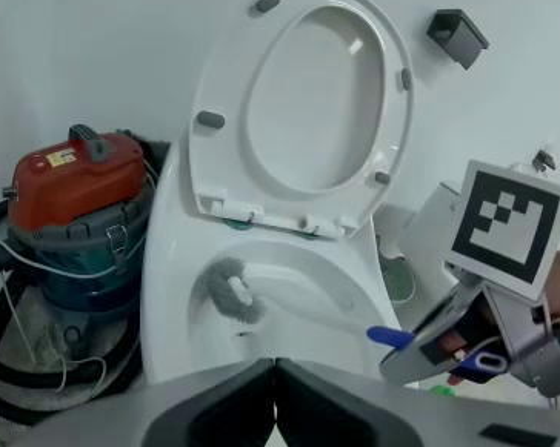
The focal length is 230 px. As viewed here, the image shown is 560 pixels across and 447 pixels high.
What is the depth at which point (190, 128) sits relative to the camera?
30.1 cm

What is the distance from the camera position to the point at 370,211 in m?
0.455

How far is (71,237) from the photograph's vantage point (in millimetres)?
324

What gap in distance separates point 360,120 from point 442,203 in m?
0.545

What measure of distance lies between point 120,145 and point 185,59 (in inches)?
12.00

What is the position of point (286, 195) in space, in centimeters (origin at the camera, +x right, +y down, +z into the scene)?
(1.2, -4.7, 39.1)

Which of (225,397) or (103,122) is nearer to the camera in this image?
(225,397)

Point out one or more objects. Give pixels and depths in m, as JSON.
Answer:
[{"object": "bowl", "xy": [303, 277], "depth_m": 0.458}]

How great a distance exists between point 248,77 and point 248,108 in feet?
0.141

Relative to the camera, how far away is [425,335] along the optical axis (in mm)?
144

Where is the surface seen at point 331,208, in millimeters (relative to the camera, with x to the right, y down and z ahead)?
(97, -30, 436)

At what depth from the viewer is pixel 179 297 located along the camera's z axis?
250 mm

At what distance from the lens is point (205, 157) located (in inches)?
12.86

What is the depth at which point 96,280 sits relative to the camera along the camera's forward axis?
394 mm

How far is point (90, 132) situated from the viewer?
0.363 meters

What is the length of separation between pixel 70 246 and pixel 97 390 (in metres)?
0.343

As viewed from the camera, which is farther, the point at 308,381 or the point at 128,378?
the point at 128,378

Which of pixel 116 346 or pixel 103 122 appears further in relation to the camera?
pixel 103 122
